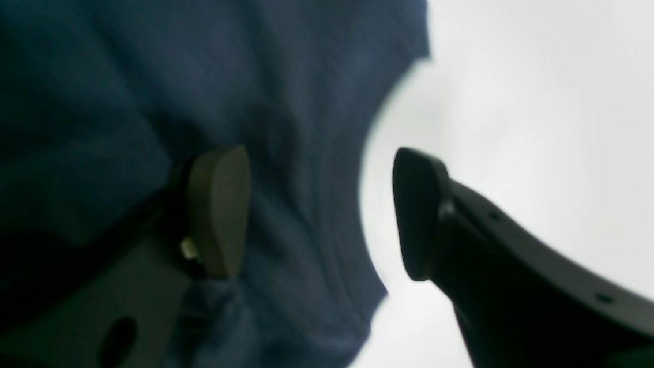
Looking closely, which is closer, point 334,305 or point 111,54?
point 111,54

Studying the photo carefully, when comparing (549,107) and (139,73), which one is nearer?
(139,73)

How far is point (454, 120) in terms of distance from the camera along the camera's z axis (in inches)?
7.49

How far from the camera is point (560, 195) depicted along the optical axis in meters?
0.21

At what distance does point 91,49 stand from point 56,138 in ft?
0.14

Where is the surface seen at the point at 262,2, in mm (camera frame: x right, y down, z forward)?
(-30, -84, 145)

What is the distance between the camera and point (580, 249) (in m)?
0.23

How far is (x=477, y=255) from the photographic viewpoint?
0.233 ft

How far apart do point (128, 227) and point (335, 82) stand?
0.12 m

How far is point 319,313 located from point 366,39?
0.16 m

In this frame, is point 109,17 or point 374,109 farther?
point 374,109

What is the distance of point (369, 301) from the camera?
7.68 inches

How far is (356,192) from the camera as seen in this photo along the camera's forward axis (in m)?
0.18

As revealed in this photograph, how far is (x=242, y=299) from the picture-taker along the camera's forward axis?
0.563 ft

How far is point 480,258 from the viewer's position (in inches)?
2.77

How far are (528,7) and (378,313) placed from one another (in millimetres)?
205

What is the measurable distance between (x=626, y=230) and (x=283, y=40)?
270mm

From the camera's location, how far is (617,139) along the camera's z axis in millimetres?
218

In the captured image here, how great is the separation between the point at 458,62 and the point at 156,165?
0.571 feet

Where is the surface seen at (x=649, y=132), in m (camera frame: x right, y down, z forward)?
(0.224, -0.036, 0.223)

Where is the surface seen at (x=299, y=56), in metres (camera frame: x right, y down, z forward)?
(-0.014, -0.063, 0.156)
